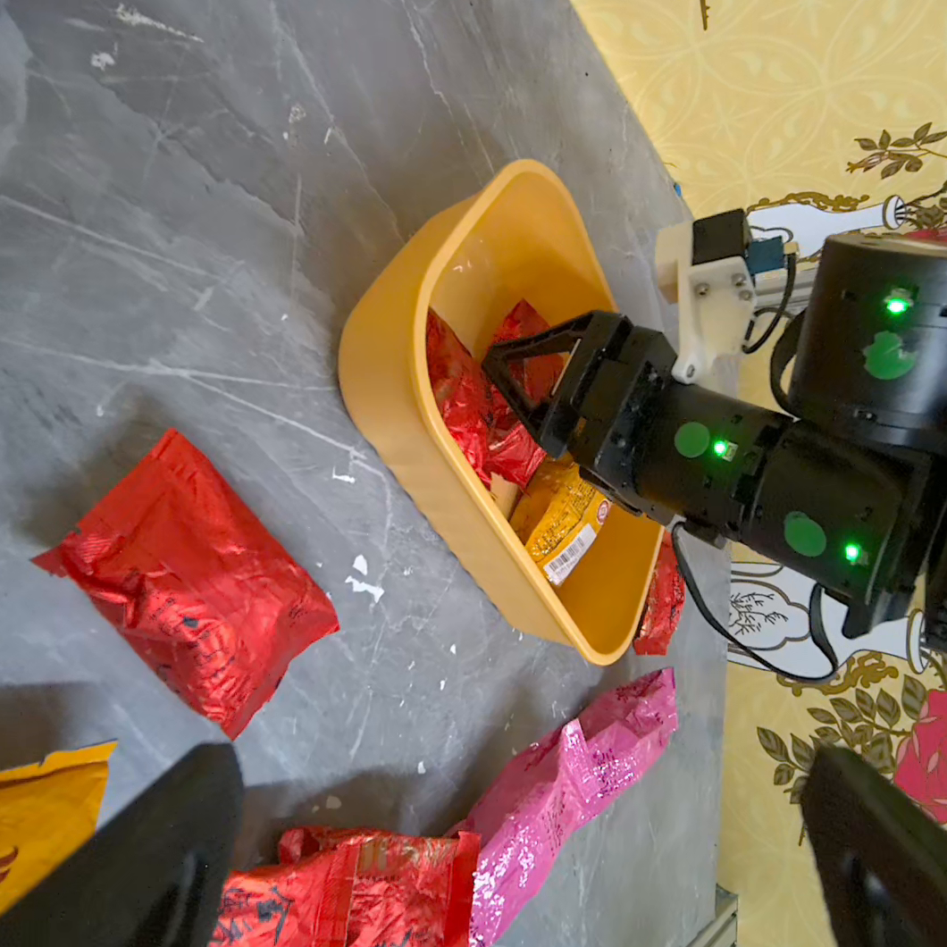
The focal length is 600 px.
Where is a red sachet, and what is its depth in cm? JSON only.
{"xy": [171, 555], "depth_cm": 18.6}
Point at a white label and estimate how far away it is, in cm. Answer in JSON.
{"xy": [582, 540], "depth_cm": 37.7}
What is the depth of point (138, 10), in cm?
20.8
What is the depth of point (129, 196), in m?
0.204
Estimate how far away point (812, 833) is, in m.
0.090
